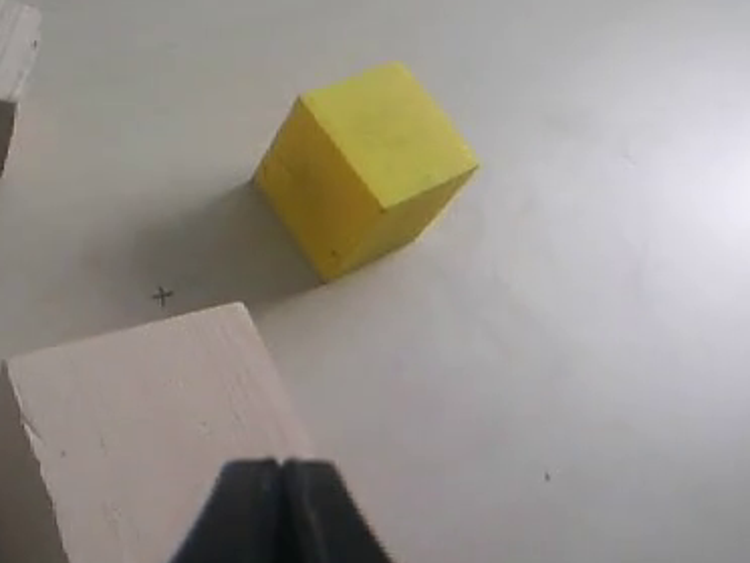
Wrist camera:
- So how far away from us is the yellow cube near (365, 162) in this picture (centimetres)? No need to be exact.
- About 39 centimetres from the camera.
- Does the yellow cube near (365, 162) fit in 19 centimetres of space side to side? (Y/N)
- Y.
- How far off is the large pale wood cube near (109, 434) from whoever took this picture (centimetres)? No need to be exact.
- The depth is 28 centimetres.
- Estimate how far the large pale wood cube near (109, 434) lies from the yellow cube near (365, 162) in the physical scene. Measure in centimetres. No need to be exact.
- Roughly 17 centimetres in a straight line.
